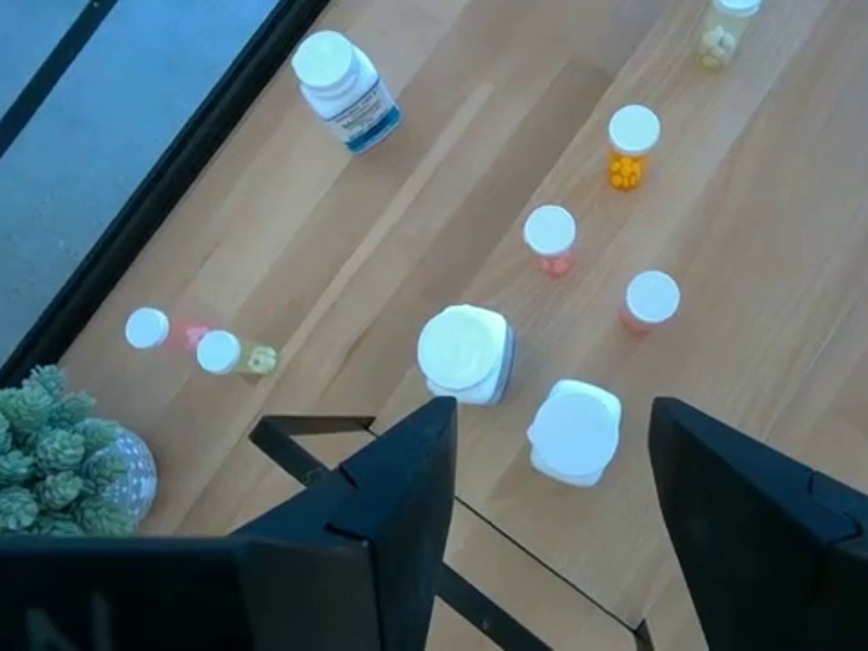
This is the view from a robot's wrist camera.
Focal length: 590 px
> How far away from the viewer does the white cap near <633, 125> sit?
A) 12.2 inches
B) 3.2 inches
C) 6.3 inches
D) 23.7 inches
A) 12.2 inches
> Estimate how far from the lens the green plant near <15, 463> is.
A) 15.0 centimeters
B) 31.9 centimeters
B) 31.9 centimeters
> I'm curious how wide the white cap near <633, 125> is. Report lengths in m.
0.026 meters
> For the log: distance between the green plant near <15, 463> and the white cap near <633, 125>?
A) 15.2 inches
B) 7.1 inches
A) 15.2 inches
